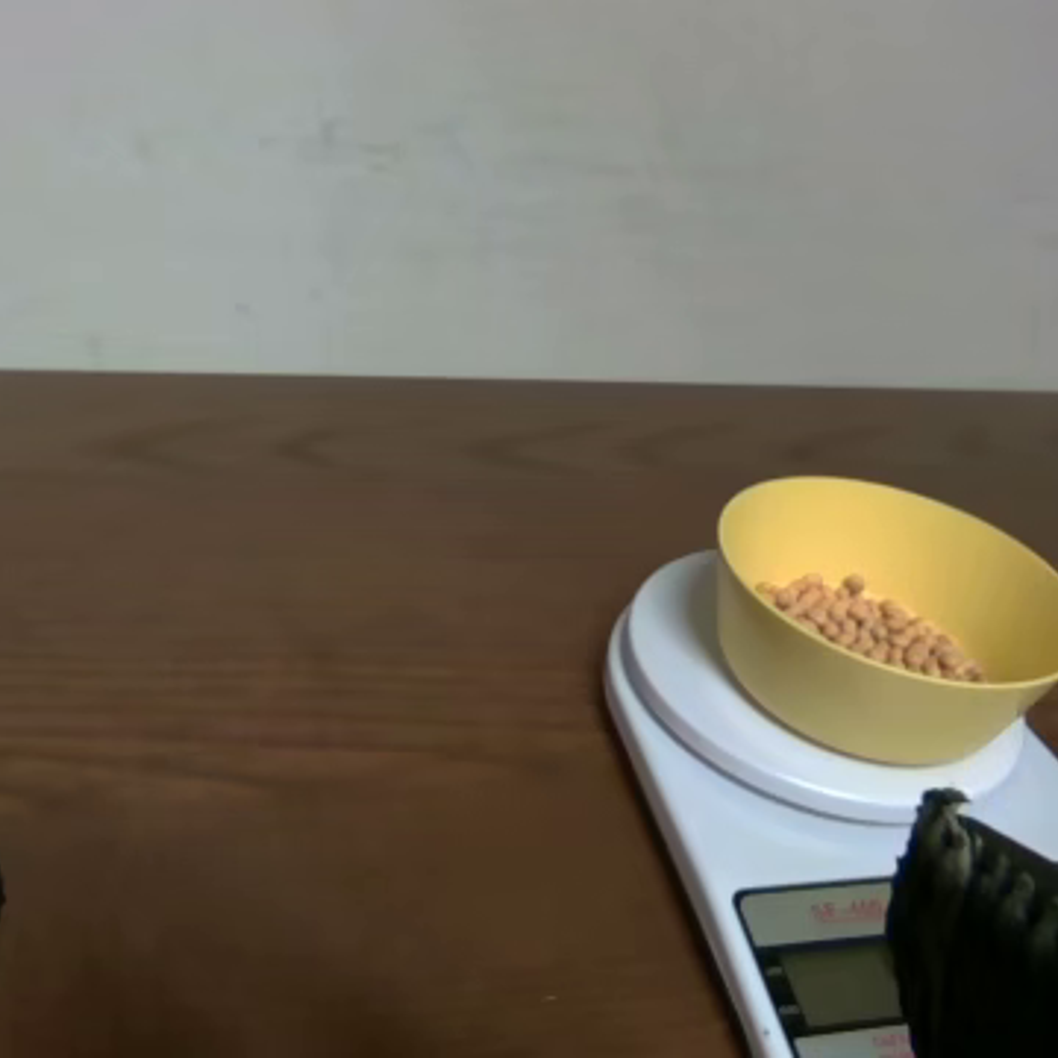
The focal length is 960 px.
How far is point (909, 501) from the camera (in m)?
0.356
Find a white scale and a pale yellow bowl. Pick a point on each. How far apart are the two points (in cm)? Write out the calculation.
White scale: pixel (783, 812), depth ≈ 29.3 cm
Pale yellow bowl: pixel (830, 527), depth ≈ 36.3 cm
Offset in the image plane ≈ 9.7 cm
Depth offset = 36.3 − 29.3 = 7.0 cm
Total distance = √(offset in the image plane² + depth offset²) = √(9.7² + 7.0²) = 12.0 cm
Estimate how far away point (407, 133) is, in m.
0.540
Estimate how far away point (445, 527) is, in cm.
46.3
